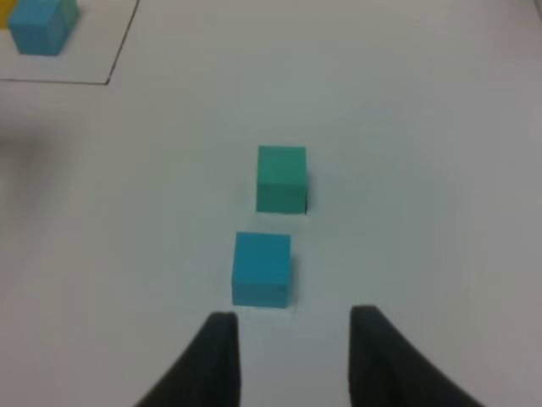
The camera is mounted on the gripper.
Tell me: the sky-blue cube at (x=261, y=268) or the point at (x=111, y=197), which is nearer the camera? Looks like the sky-blue cube at (x=261, y=268).
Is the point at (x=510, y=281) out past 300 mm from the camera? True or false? True
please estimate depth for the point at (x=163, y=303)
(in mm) Roughly 384 mm.
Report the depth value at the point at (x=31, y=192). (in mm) 440 mm, roughly.
